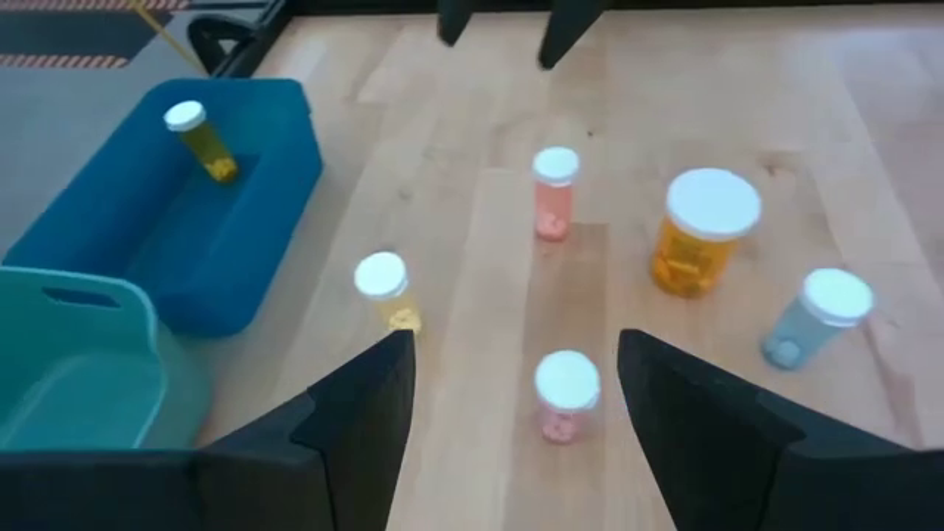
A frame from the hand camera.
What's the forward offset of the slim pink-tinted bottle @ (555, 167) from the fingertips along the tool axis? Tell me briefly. About 7.1 inches, forward only.
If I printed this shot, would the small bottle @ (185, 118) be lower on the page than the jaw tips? No.
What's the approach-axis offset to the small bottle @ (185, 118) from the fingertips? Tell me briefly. Roughly 10.0 inches ahead of the tips.
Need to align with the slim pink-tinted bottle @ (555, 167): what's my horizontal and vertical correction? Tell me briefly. About 1.4 inches to the right and 0.7 inches up.
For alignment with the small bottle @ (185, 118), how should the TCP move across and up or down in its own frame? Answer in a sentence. The in-plane displacement from the gripper axis to the small bottle @ (185, 118) amounts to 8.5 inches to the left and 1.6 inches up.
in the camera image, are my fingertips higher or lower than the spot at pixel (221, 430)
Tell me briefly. In the camera image, the fingertips appear higher than the spot at pixel (221, 430).
